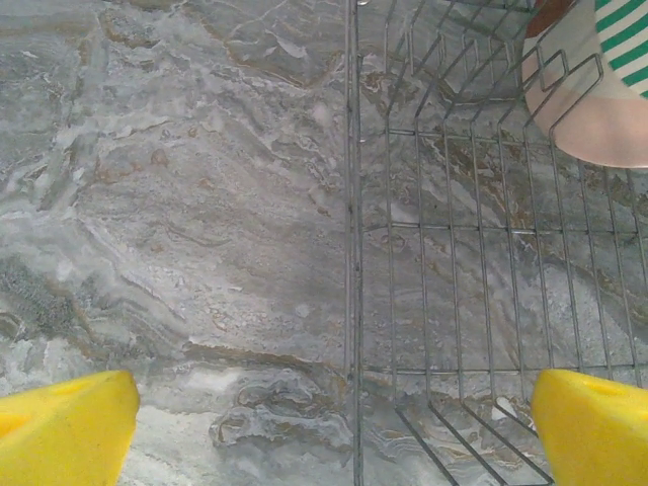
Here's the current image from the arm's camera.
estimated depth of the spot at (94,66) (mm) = 327
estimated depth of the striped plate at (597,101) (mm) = 310
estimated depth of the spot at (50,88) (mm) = 317
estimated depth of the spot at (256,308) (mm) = 303
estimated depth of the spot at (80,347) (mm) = 278
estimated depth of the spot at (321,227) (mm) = 326
